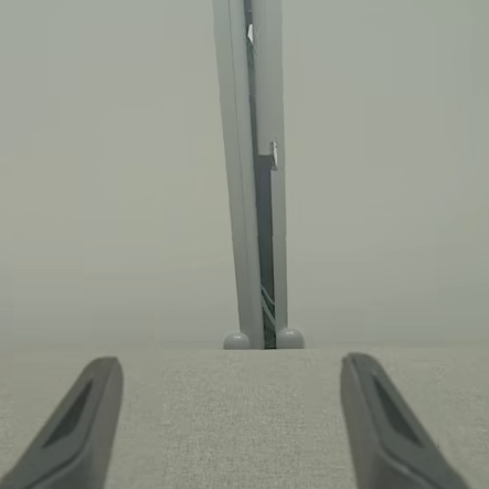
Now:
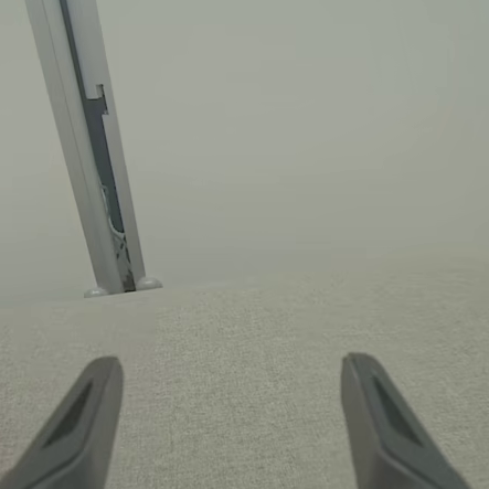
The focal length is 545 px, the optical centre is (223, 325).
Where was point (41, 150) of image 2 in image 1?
[208, 204]
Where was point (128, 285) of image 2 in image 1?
[269, 338]
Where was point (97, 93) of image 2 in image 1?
[269, 150]
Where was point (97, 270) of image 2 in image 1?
[242, 320]
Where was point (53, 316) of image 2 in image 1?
[224, 372]
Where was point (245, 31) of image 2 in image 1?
[423, 102]
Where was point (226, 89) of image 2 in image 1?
[396, 157]
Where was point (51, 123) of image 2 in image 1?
[221, 179]
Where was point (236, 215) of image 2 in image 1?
[388, 280]
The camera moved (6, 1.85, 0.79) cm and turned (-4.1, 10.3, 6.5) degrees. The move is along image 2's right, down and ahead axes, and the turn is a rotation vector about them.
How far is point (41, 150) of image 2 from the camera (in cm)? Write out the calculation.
Match in image 1: (208, 204)
Lens distortion: small
Without the rotation = (208, 204) rotated by (4.1, -10.3, -6.5) degrees = (91, 167)
Disparity in x = 91 − 41 = 50 px
Pixels from centre = 91 − 223 = -132 px
Depth = (focal length × move right − pixels from centre × move ahead) ÷ disparity = (545 × 6 − (-132) × 0.79) ÷ 50 = (3270 − (-104.28)) ÷ 50 = 3374.28 ÷ 50 = 67.5 cm
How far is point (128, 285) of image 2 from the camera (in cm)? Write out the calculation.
Match in image 1: (269, 338)
Lens distortion: small
Without the rotation = (269, 338) rotated by (4.1, -10.3, -6.5) degrees = (170, 299)
Disparity in x = 170 − 128 = 42 px
Pixels from centre = 170 − 223 = -53 px
Depth = (focal length × move right − pixels from centre × move ahead) ÷ disparity = (545 × 6 − (-53) × 0.79) ÷ 42 = (3270 − (-41.87)) ÷ 42 = 3311.87 ÷ 42 = 78.9 cm
